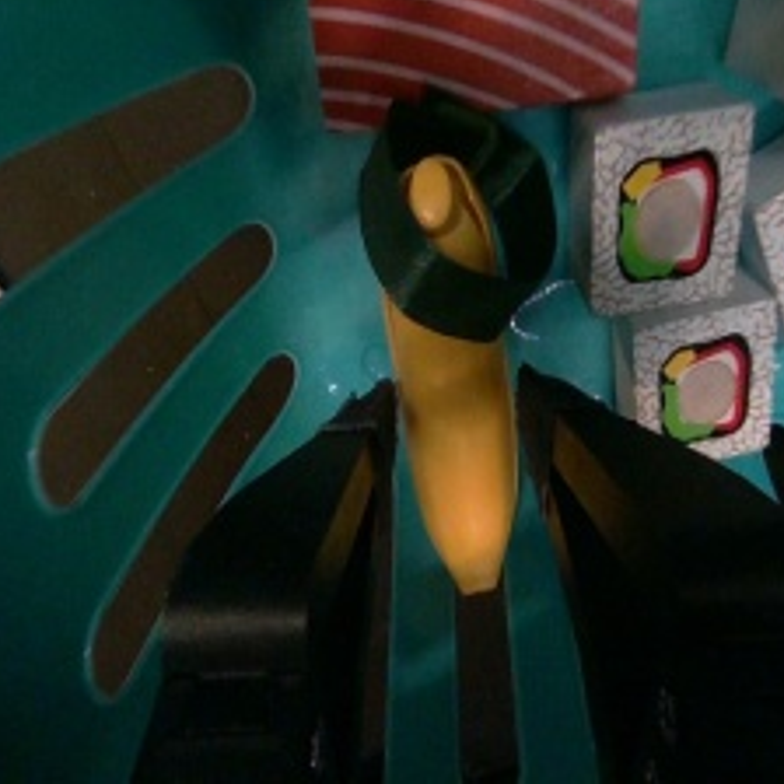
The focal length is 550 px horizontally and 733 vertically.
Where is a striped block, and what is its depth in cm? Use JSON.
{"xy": [544, 29], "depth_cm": 12.3}
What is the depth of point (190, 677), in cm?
7.0
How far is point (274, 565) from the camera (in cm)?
7.4
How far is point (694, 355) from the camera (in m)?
0.140
